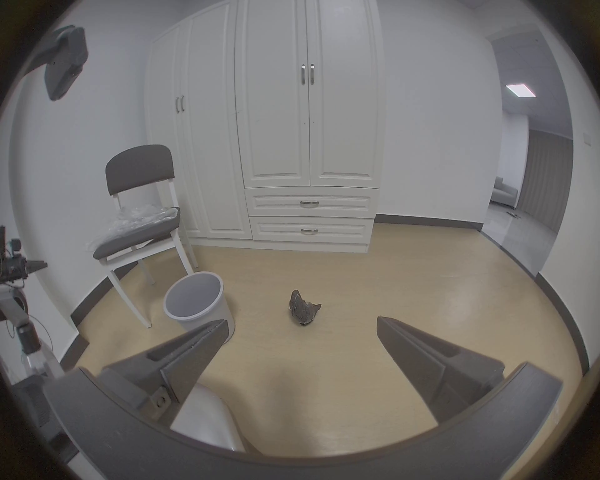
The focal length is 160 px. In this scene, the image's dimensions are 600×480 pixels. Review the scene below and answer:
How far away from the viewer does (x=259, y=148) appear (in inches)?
32.03

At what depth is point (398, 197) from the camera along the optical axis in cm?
137.1

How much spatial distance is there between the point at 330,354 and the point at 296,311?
0.211m

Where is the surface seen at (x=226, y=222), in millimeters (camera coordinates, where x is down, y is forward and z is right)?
(-130, 1077, -516)

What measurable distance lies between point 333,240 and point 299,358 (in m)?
0.723

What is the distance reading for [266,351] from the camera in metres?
0.534

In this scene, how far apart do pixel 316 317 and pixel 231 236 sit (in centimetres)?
82.5

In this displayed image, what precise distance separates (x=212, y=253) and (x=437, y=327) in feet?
4.728

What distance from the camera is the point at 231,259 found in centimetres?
106.0

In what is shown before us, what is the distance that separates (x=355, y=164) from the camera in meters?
0.799

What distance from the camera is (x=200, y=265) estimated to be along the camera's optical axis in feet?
3.308

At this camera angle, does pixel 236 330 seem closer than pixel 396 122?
Yes

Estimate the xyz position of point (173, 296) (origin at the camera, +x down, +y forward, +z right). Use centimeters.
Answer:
(20.8, 49.5, -47.6)

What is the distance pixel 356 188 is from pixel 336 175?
136mm

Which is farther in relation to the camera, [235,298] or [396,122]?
[396,122]

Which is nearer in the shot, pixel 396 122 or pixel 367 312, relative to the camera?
pixel 367 312

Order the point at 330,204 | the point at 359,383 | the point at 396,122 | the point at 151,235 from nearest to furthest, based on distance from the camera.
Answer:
1. the point at 359,383
2. the point at 151,235
3. the point at 330,204
4. the point at 396,122

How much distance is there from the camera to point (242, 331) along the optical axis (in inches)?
23.83

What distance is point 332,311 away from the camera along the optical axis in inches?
27.09

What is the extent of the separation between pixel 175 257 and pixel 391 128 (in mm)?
2055

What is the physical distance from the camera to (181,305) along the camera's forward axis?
0.523m

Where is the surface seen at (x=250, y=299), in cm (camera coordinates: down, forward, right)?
(29.5, 76.3, -24.9)

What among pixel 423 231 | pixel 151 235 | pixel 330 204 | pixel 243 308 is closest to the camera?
pixel 151 235
